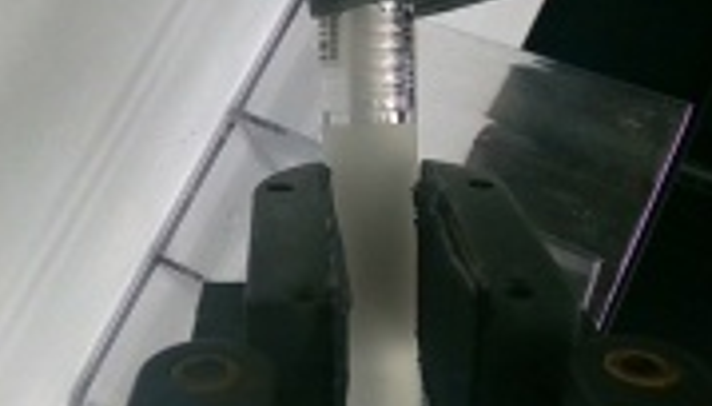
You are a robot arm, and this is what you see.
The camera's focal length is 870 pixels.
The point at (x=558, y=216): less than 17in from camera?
Yes
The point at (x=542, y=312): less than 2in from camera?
No
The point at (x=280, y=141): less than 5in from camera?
No
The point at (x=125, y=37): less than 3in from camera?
No
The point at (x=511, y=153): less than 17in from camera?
Yes
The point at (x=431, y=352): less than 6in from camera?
Yes
